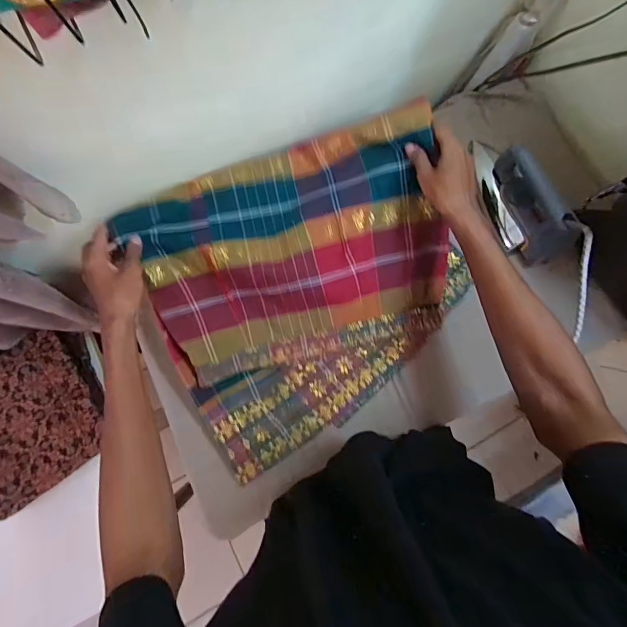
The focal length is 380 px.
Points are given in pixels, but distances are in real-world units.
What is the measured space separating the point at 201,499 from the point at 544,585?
429 millimetres

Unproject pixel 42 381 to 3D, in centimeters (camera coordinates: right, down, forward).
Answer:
(-47.7, 11.4, 67.2)

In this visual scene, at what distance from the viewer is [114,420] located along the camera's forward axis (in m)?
0.405

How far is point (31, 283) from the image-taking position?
1.539 ft

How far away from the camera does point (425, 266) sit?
1.848ft

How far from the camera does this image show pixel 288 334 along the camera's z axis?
0.569 meters

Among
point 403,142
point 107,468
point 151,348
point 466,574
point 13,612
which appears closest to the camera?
point 107,468

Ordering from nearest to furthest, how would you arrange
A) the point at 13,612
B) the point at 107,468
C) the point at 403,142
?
the point at 107,468 < the point at 403,142 < the point at 13,612

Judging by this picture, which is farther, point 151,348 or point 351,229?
point 151,348

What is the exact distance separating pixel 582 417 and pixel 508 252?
32.3 cm

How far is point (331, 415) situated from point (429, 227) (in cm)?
31.0

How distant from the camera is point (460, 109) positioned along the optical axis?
0.631m

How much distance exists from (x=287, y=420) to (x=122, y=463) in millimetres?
245

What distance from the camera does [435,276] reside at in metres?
0.570

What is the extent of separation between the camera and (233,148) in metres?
0.477

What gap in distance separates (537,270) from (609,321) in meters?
0.126

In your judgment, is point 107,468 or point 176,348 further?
point 176,348

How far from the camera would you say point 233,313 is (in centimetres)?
55.7

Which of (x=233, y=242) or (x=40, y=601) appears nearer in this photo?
(x=233, y=242)

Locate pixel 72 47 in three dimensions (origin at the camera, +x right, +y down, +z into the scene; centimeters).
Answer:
(-21.8, -24.2, 31.0)

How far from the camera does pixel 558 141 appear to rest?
2.144 feet

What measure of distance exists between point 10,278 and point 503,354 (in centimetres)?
57.0

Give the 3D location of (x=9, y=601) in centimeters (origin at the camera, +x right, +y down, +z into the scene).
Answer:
(-72.4, 67.2, 97.2)
